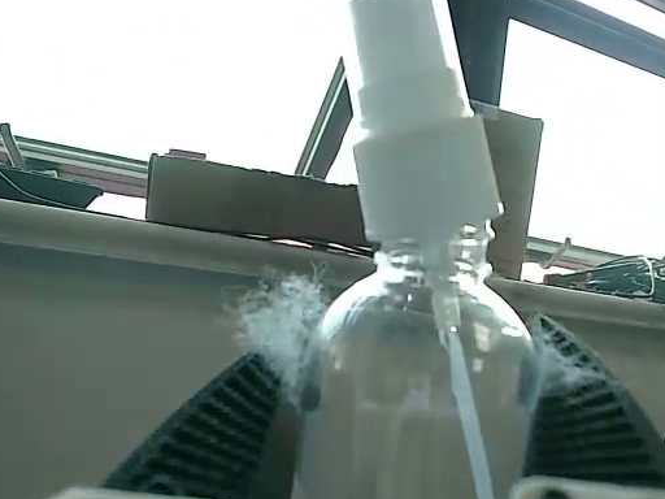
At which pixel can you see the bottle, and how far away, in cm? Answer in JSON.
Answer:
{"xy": [413, 372], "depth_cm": 10.6}

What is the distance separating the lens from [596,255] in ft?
3.346

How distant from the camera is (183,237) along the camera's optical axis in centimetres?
44.1

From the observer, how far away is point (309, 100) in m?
0.857

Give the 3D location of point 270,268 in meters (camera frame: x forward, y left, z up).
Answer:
(0.475, 0.050, -0.015)

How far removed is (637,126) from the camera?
979 mm

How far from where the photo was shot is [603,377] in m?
0.099

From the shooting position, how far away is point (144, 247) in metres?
0.434

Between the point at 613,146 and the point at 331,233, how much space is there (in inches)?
27.40

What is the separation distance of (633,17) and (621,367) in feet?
1.726

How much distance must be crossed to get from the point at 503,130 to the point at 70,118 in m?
0.567

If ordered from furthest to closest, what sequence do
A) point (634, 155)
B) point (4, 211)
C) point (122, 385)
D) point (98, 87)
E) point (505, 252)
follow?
point (634, 155), point (98, 87), point (505, 252), point (122, 385), point (4, 211)

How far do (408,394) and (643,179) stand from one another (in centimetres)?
106.3

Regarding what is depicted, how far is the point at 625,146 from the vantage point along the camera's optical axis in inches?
38.76

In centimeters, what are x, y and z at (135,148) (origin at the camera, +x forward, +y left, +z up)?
(84.6, 28.0, 14.3)

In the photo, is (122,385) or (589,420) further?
(122,385)

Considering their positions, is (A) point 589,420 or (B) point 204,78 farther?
(B) point 204,78

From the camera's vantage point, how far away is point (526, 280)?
0.618 meters
